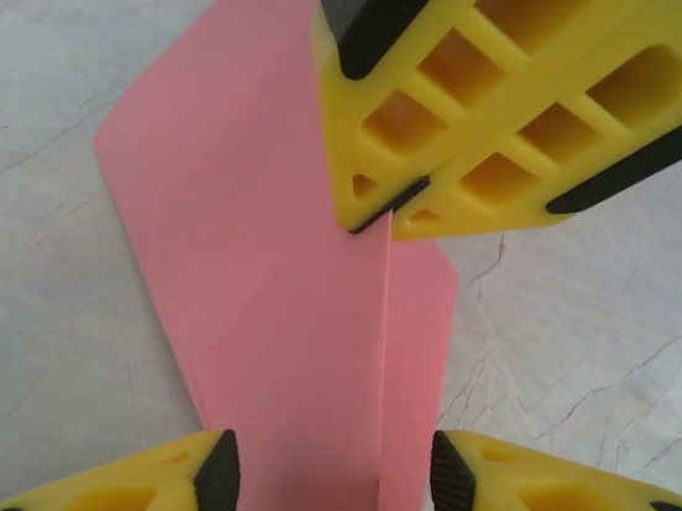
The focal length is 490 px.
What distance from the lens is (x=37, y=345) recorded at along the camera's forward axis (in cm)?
13.8

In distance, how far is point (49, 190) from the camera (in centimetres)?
16.7

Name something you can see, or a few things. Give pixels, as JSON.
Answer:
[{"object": "pointed salmon-pink paper plane", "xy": [287, 284]}]

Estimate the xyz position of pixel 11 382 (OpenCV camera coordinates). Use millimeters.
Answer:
(-92, 35, 131)

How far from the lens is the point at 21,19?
8.49 inches

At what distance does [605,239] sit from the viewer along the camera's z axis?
7.50 inches

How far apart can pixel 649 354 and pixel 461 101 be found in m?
0.140

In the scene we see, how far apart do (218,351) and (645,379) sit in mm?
136

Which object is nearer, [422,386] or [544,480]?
[544,480]

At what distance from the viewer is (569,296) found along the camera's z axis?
0.173 m

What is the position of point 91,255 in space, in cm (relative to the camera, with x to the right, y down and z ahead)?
(-8.1, 0.0, 15.6)

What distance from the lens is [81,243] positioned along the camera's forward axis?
0.518ft

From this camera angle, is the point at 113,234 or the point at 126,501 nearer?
the point at 126,501

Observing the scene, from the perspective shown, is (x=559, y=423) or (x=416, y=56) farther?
(x=559, y=423)

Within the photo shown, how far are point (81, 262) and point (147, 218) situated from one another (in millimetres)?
25

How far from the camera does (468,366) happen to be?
0.153m

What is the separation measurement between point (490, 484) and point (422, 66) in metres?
0.060

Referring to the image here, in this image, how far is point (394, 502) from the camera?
0.125m
